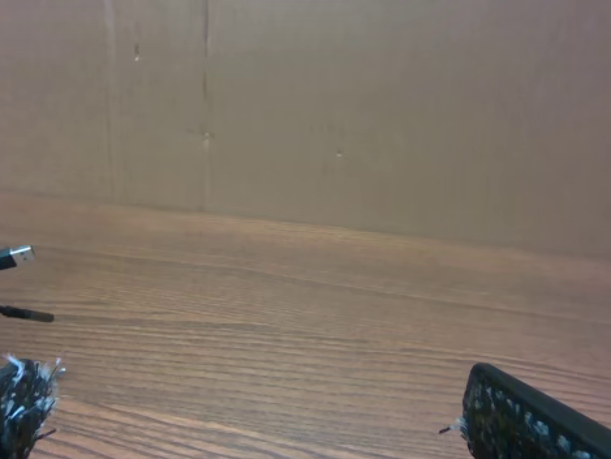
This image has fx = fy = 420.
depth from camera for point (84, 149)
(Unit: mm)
624 millimetres
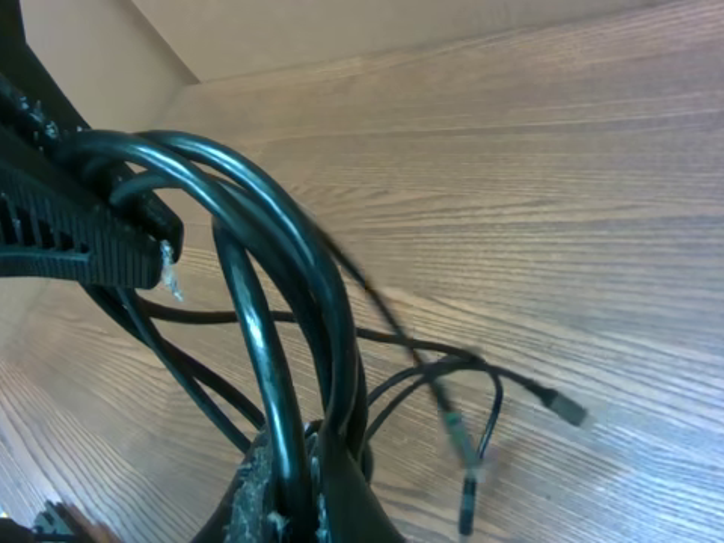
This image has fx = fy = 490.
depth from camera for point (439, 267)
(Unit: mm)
493 millimetres
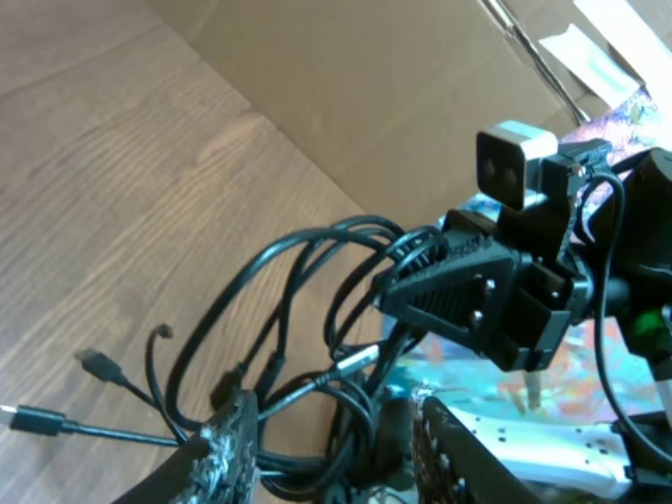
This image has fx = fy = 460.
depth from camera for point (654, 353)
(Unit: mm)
309 millimetres
